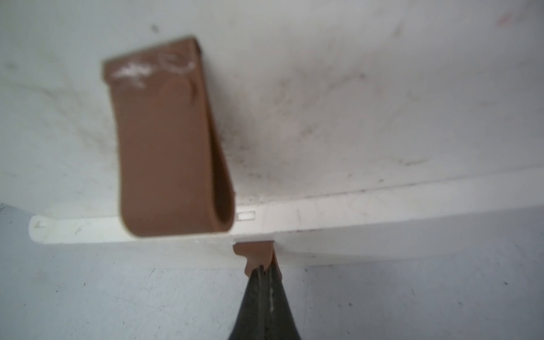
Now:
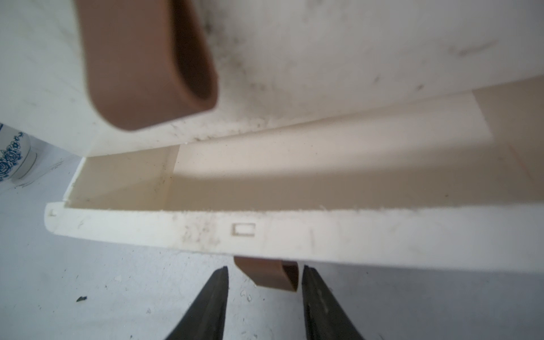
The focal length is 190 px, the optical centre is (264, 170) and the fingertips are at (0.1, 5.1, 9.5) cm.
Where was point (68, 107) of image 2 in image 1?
[56, 180]
